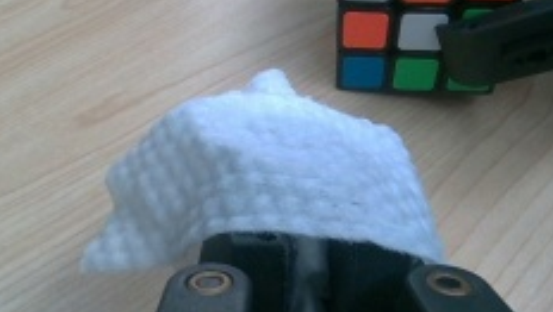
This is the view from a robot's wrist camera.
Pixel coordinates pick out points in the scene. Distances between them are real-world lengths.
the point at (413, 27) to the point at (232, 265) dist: 0.124 m
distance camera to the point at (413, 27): 0.177 m
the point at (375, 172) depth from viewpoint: 0.092 m
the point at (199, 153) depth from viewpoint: 0.097 m
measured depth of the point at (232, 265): 0.081 m
